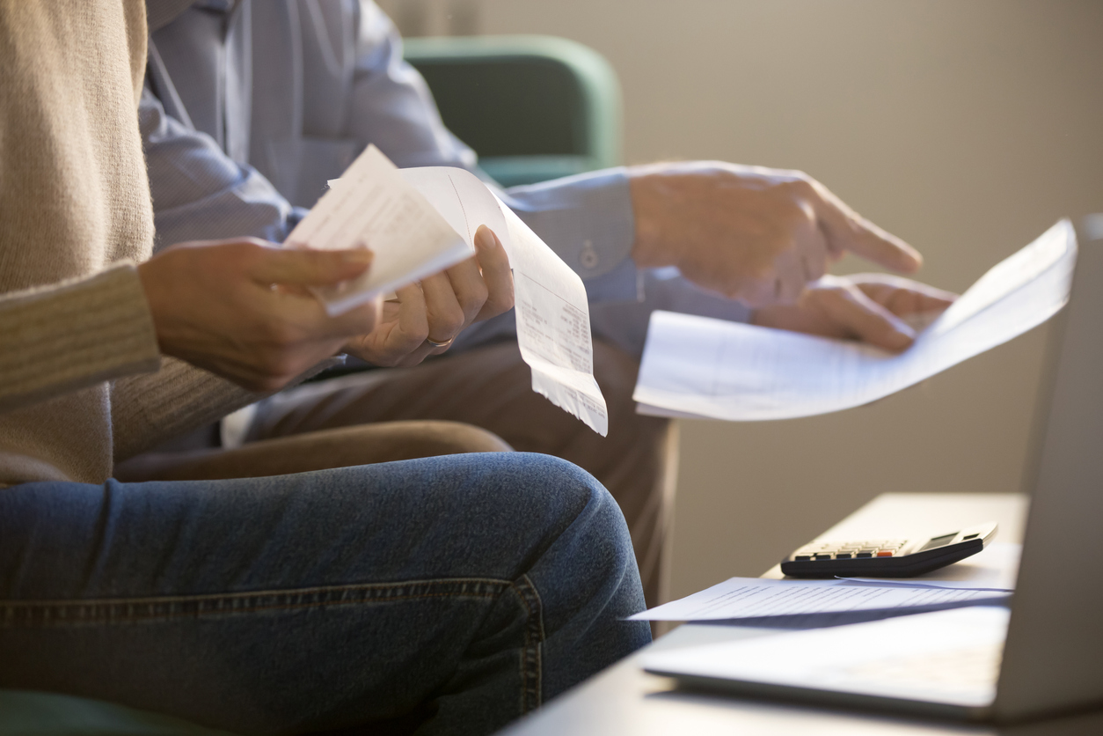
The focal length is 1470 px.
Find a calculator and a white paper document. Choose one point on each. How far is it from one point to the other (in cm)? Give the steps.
Calculator: pixel (887, 555), depth: about 79.3 cm
White paper document: pixel (842, 366), depth: about 101.2 cm
Difference across the image: about 10.4 cm
Depth difference = 101.2 - 79.3 = 21.9 cm
Straight-line distance = sqrt(difference across the image^2 + depth difference^2) = sqrt(10.4^2 + 21.9^2) = 24.2 cm
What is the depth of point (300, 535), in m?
0.736
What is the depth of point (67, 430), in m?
0.808
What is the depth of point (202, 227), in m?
1.006
